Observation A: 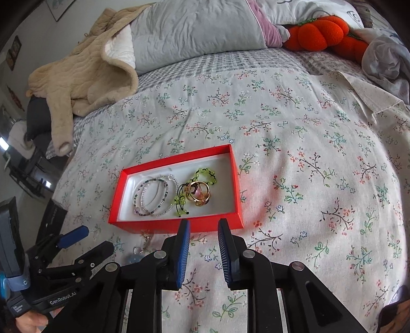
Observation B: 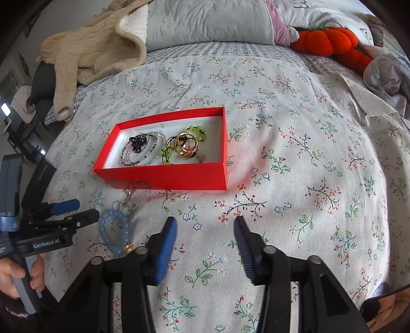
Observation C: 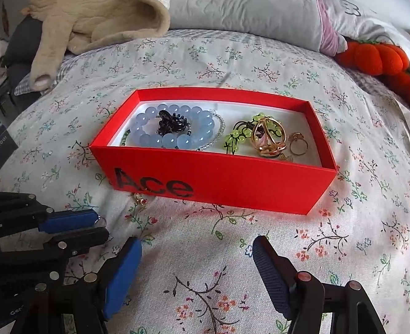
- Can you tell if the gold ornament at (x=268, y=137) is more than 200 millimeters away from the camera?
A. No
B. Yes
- A.
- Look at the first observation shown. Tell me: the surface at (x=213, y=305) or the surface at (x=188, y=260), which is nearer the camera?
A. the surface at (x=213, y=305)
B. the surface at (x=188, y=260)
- A.
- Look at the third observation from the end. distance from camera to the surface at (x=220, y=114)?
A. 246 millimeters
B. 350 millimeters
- B.
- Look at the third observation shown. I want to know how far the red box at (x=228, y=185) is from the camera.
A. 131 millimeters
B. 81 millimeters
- A.
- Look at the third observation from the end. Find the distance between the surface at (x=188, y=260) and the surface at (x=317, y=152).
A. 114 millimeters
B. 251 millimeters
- B.
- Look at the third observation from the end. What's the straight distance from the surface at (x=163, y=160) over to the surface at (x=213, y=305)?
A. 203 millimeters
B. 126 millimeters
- A.
